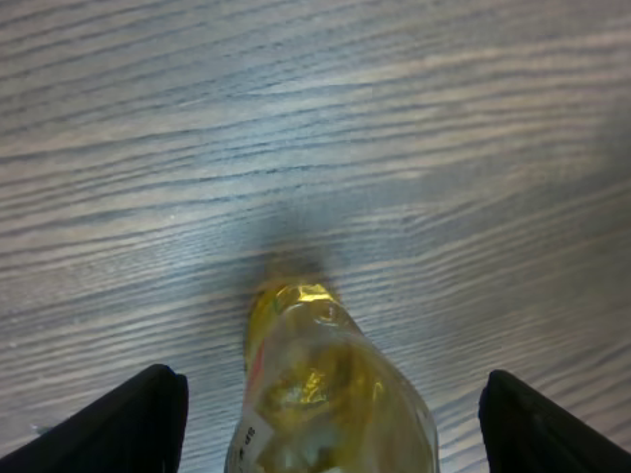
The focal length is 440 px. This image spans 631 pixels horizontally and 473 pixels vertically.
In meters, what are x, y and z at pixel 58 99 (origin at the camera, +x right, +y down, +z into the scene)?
(-0.112, -0.060, 0.193)

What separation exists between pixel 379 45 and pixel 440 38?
0.100 ft

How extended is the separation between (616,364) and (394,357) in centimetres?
12.1

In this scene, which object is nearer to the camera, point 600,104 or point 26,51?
point 26,51

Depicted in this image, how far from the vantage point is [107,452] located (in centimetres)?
7.0

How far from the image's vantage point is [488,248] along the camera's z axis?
0.215 m

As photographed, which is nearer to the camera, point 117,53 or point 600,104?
point 117,53

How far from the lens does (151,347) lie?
0.659ft

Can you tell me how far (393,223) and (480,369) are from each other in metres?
0.087

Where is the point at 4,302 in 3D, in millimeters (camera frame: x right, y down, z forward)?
(-136, 29, 194)

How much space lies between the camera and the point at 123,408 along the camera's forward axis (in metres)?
0.075

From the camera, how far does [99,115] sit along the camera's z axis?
0.640ft

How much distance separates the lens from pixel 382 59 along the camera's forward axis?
206 millimetres

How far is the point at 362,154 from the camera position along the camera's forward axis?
0.679 feet

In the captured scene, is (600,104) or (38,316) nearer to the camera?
(38,316)

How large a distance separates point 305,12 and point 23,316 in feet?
0.609

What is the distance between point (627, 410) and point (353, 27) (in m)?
0.242

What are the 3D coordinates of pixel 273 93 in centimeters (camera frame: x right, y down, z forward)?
(-1.9, -6.6, 20.2)

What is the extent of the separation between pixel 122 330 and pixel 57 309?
0.096ft

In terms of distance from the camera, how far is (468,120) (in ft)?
0.693

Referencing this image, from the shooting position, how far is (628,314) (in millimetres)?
223
